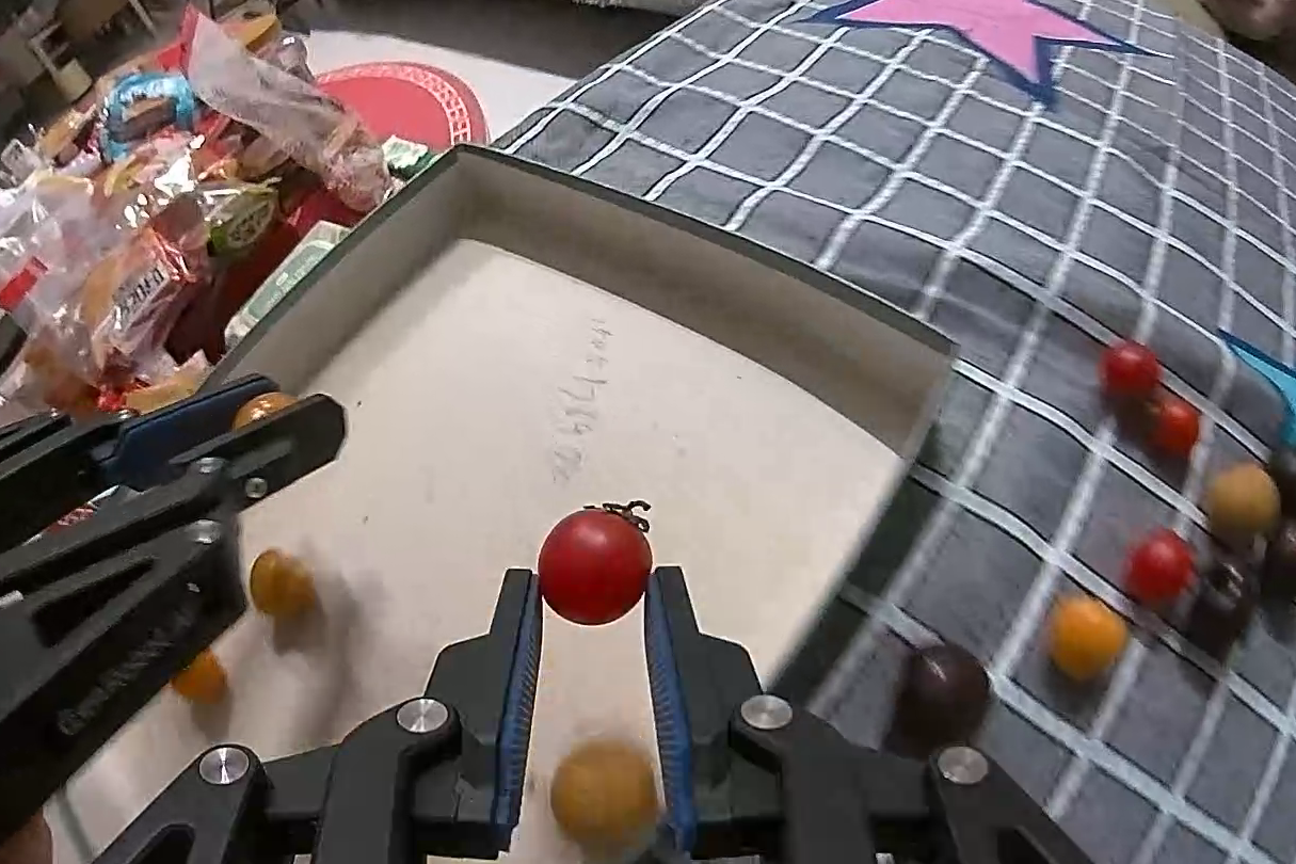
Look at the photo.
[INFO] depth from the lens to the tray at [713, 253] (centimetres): 20.3
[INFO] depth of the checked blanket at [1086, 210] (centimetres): 20.8
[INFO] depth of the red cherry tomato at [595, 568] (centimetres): 11.6
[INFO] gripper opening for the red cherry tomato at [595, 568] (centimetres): 2.1
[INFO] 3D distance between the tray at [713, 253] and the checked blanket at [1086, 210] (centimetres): 17.5
